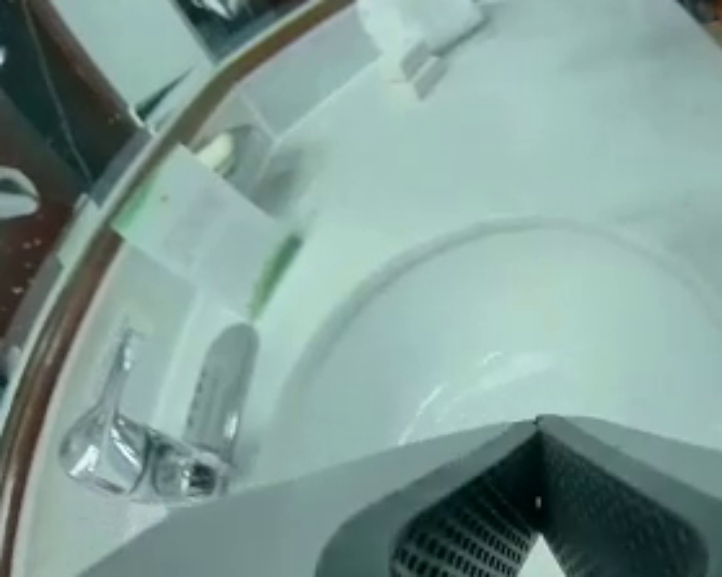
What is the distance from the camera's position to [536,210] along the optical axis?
0.896 feet

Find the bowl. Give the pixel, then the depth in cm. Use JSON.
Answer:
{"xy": [492, 332], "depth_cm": 35.0}

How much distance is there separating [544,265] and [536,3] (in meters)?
0.472

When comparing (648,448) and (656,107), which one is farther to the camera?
(656,107)

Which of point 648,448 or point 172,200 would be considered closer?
point 648,448

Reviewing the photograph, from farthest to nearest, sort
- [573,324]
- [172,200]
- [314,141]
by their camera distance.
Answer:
[314,141] → [172,200] → [573,324]

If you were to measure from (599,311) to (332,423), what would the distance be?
0.247 m

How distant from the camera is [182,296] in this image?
44.4 cm

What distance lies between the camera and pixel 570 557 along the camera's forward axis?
91mm

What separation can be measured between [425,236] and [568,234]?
0.386 ft

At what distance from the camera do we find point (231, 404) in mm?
343

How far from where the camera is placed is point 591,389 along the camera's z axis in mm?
291

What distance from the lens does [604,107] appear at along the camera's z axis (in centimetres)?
28.6

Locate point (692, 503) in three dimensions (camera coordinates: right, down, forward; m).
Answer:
(0.053, 0.043, 0.050)

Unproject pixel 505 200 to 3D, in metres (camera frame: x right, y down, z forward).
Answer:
(0.113, -0.071, 0.296)

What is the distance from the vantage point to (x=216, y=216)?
1.197 feet

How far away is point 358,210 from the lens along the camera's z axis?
39.2 centimetres

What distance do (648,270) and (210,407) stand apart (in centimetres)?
36.7

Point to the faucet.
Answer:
(153, 443)
